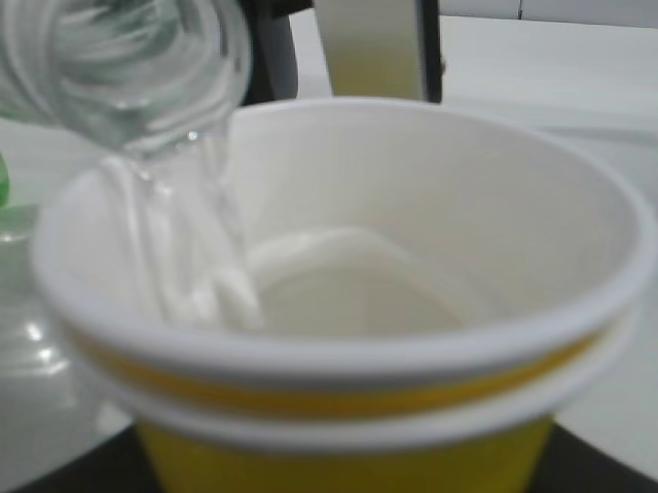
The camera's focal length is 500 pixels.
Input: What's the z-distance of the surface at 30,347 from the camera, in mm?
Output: Approximately 183 millimeters.
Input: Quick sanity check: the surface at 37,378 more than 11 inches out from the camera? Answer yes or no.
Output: no
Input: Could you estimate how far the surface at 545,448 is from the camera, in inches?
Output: About 2.8 inches.
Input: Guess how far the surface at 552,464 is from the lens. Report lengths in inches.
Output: It's about 2.7 inches away.
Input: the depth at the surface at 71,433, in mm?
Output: The surface at 71,433 sits about 154 millimeters away.
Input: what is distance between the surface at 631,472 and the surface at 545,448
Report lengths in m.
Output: Approximately 0.011 meters.
